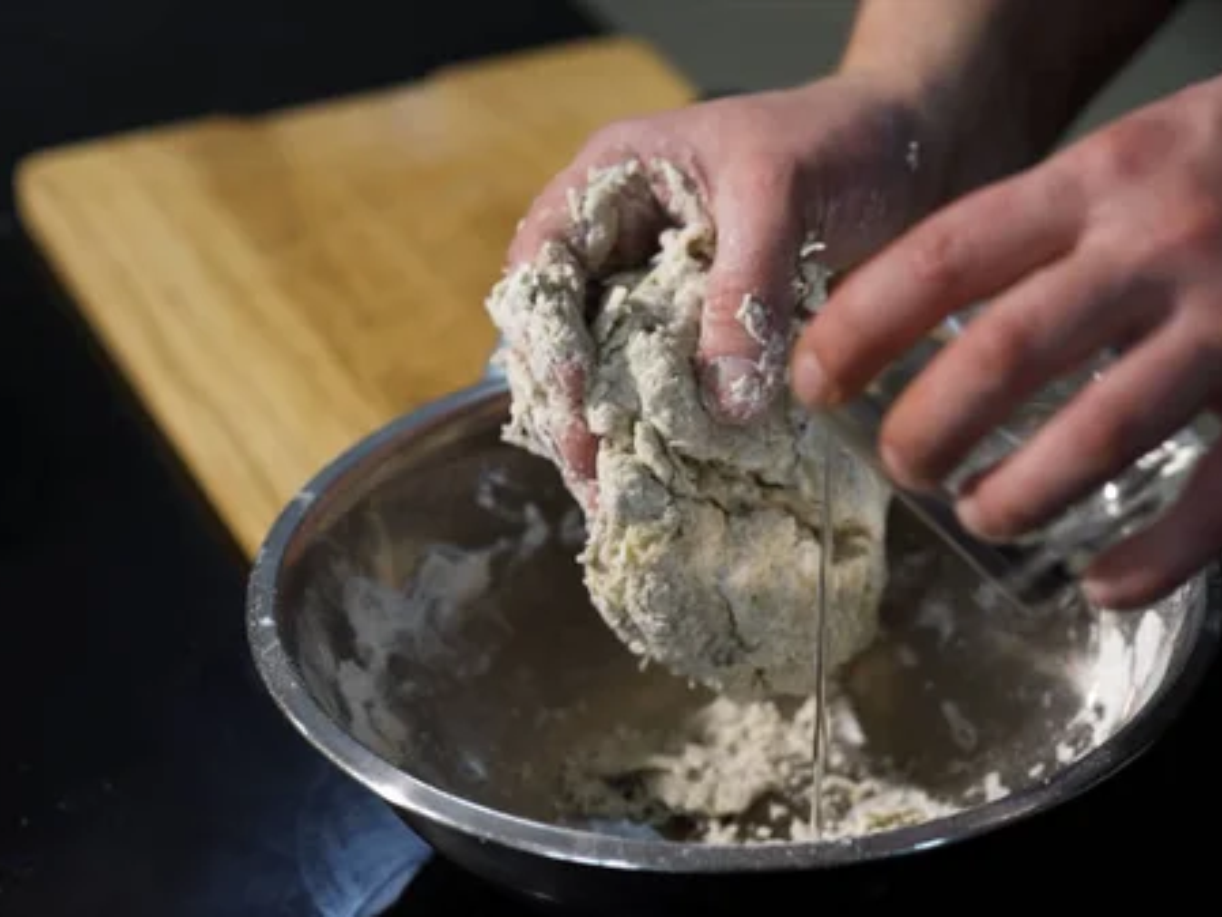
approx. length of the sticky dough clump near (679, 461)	119 mm
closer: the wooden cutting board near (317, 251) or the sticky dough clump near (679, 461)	the sticky dough clump
